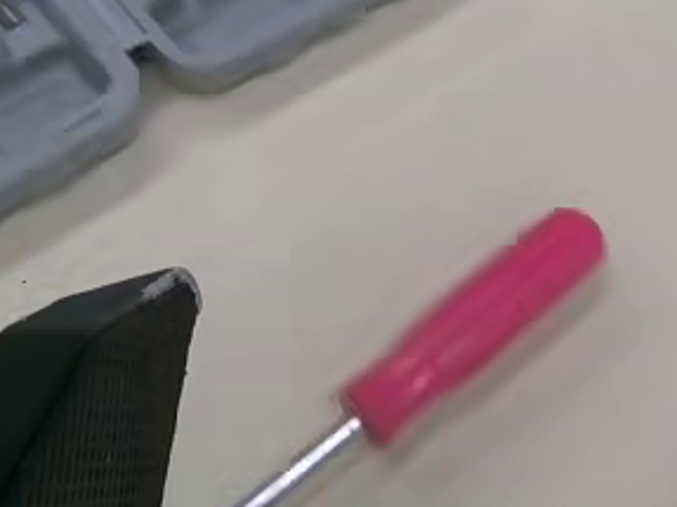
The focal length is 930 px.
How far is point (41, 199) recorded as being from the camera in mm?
261

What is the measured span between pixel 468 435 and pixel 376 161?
83mm

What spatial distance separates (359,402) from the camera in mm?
232

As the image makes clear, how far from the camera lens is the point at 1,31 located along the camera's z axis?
10.36 inches

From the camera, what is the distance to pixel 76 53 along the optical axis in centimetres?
26.2

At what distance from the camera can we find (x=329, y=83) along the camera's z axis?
0.931 feet

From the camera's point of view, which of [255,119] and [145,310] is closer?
[145,310]

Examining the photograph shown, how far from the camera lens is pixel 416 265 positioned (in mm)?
256

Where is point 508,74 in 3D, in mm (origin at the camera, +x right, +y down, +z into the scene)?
(54, -57, 291)

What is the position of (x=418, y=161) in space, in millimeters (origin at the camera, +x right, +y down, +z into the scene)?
(24, -27, 272)

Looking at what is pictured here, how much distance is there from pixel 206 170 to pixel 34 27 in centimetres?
6.2

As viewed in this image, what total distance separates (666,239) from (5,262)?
0.18 meters

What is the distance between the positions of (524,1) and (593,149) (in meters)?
0.06

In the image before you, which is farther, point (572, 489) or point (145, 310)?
point (572, 489)

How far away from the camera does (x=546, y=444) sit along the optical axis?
24.3 centimetres

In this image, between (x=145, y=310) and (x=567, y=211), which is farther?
(x=567, y=211)

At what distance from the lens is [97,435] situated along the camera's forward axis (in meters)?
0.08

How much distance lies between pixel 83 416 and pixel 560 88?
0.792ft

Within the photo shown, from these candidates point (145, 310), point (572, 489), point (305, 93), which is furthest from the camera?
point (305, 93)

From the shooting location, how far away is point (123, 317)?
0.278 ft

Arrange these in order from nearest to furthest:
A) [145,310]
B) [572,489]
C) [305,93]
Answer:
[145,310]
[572,489]
[305,93]

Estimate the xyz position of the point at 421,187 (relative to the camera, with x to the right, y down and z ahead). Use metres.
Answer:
(0.024, -0.019, 0.267)

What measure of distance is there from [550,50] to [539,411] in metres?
0.12
